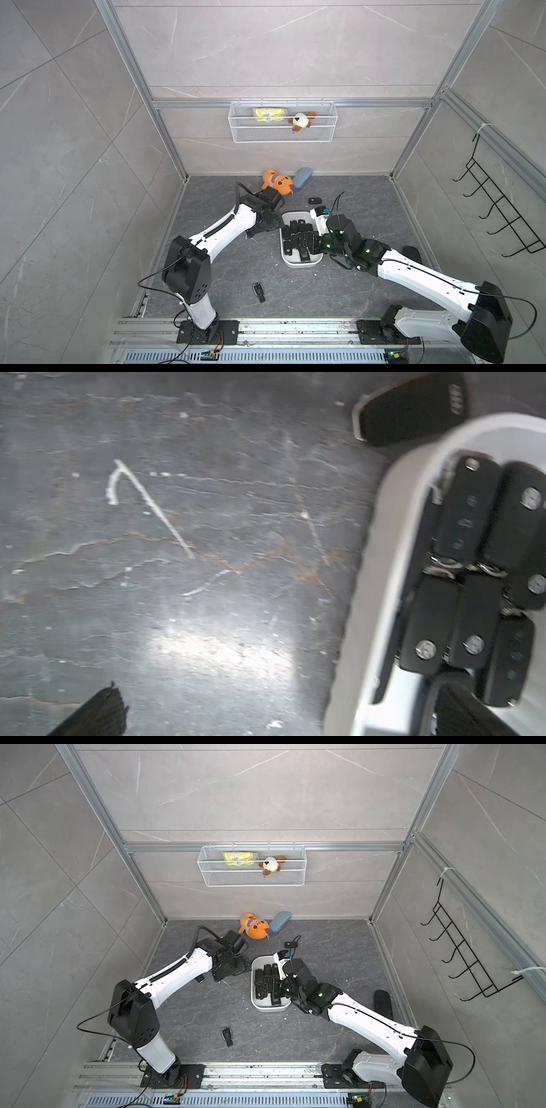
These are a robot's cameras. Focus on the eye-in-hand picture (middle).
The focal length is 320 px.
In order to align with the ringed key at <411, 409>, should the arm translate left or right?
My answer: right.
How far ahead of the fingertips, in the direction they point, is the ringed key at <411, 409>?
13.6cm or so.
